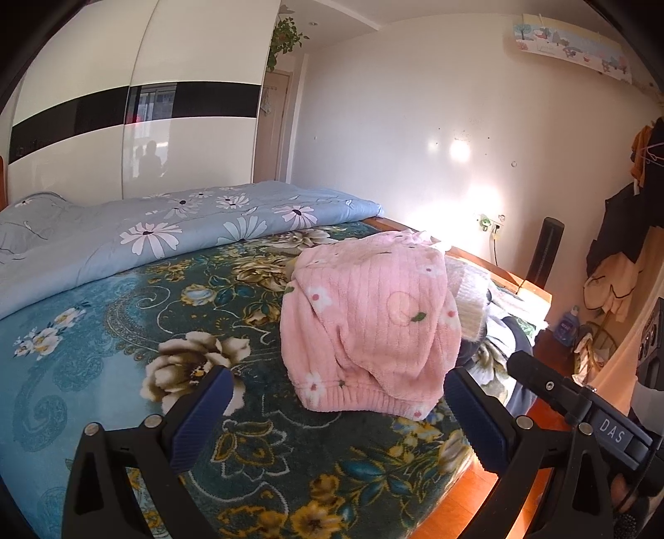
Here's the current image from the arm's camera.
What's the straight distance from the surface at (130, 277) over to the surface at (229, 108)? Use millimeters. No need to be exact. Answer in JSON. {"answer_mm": 1650}
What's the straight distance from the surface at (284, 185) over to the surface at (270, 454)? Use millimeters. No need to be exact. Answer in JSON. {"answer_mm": 1416}
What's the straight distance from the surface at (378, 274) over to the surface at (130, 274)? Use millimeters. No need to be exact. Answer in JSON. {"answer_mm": 563}
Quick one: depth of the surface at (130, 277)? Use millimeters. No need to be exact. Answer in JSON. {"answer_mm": 450}
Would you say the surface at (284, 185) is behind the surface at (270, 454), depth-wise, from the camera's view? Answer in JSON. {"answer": true}
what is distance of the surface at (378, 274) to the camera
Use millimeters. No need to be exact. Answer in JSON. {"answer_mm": 302}
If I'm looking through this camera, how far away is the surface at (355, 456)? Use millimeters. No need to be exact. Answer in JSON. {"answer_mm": 219}
